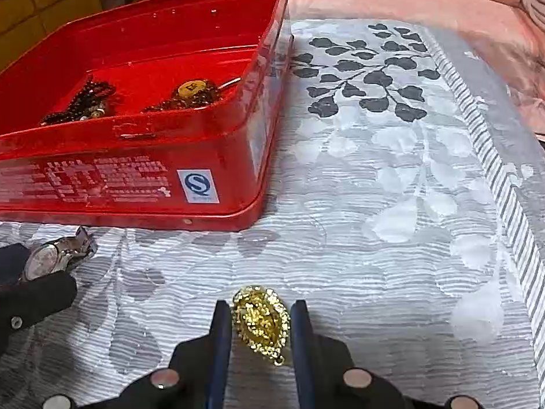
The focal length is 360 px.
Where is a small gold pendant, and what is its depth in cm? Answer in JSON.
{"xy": [261, 325], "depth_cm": 12.2}
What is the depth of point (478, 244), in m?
0.14
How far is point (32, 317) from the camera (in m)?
0.12
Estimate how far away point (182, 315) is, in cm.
14.2
